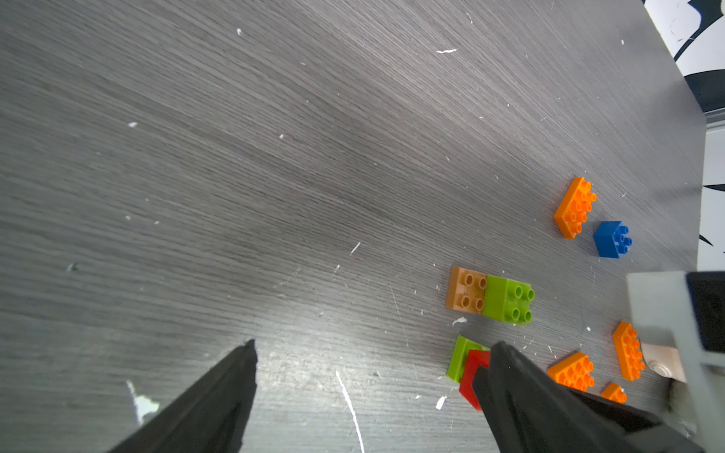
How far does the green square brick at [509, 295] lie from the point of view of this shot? 19.9 cm.
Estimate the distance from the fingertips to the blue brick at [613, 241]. 36.2 cm.
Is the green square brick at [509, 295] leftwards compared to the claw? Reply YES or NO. NO.
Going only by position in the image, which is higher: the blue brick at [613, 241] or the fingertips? The blue brick at [613, 241].
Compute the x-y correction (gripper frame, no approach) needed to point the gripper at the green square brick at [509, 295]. Right: 11.2 cm, down: 5.2 cm.
